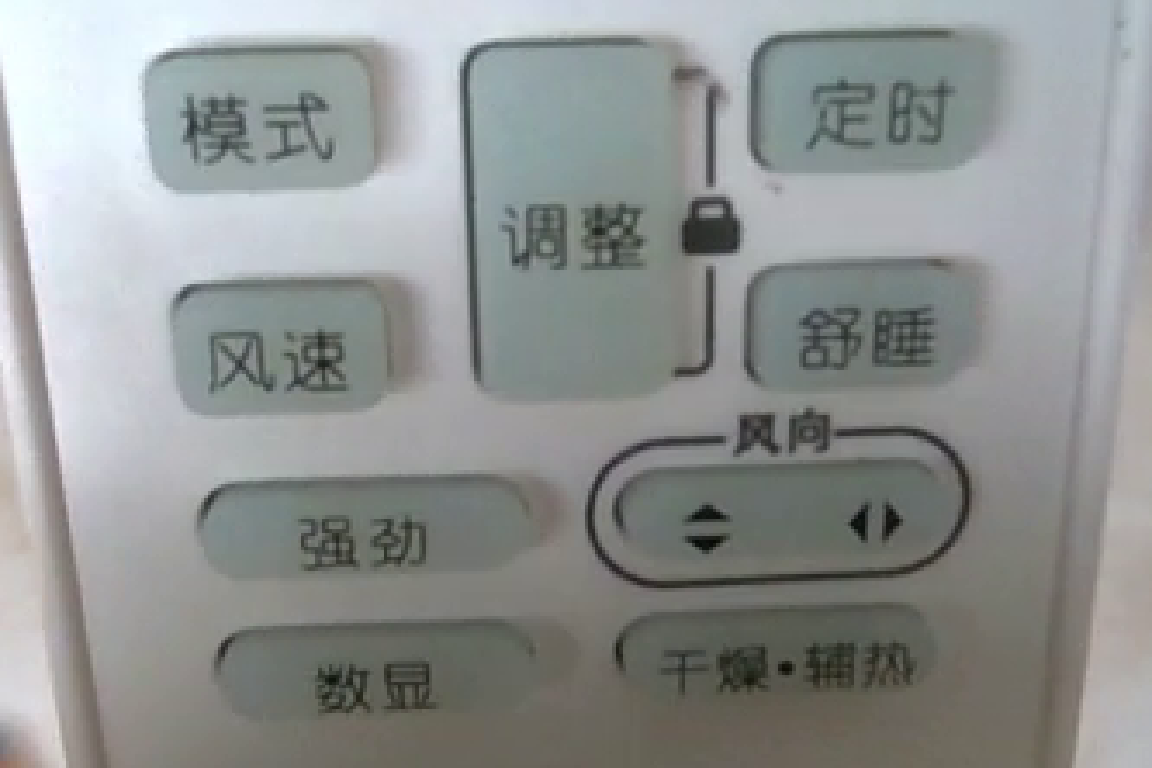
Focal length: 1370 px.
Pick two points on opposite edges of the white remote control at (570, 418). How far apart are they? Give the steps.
True size ≈ 5.3 cm
Endpoints: (19, 418), (1112, 418)
Size in pixels = 1112 − 19 = 1093 px
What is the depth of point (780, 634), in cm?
6.9
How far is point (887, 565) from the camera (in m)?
0.068
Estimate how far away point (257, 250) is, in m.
0.062
